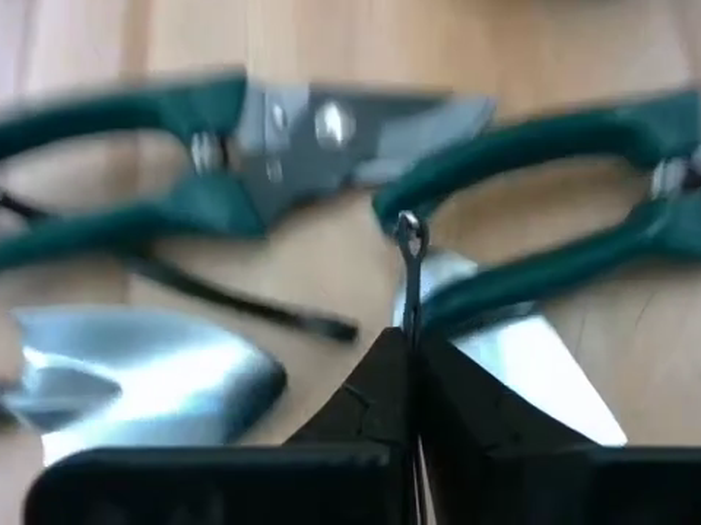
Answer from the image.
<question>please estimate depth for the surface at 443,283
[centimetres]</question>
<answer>12.8cm</answer>
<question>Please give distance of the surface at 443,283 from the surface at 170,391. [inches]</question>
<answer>3.0in</answer>
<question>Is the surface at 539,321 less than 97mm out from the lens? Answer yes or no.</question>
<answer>no</answer>
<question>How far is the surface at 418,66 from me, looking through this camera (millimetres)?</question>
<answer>160mm</answer>
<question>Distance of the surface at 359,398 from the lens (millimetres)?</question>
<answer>71mm</answer>
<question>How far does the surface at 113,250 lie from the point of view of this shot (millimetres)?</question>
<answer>140mm</answer>
